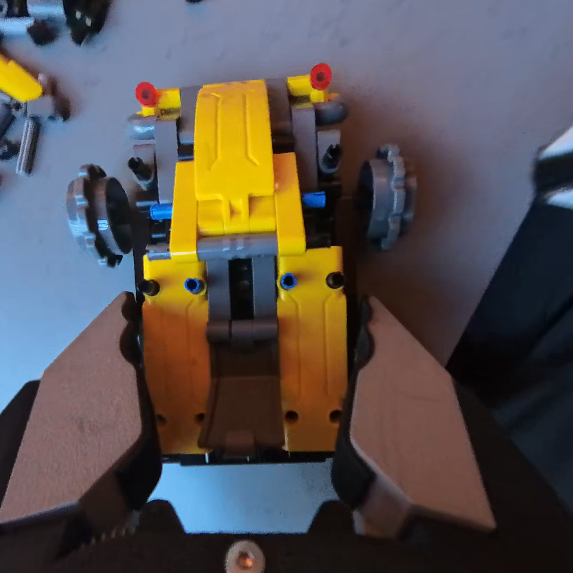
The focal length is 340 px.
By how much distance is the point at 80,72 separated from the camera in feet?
0.52

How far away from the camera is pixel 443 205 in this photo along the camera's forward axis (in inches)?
6.63

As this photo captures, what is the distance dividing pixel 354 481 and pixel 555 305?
0.29 meters

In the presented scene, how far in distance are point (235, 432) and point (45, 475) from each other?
0.05m

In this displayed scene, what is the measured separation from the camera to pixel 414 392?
86 millimetres

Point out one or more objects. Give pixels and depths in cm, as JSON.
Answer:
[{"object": "grey table", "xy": [436, 27], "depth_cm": 17.3}]

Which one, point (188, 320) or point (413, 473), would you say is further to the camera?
point (188, 320)

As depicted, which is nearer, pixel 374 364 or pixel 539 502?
pixel 539 502

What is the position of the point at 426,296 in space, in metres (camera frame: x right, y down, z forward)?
(0.063, 0.007, 0.165)

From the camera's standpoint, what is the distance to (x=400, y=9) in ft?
0.56

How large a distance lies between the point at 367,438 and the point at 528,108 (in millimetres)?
172

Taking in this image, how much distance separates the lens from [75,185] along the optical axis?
123 mm

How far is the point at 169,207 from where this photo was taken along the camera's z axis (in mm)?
123

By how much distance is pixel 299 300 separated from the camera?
11.9 cm

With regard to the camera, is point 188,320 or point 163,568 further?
point 188,320

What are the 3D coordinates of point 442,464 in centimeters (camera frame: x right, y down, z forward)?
(3.0, 3.6, 6.8)

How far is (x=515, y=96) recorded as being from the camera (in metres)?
0.17
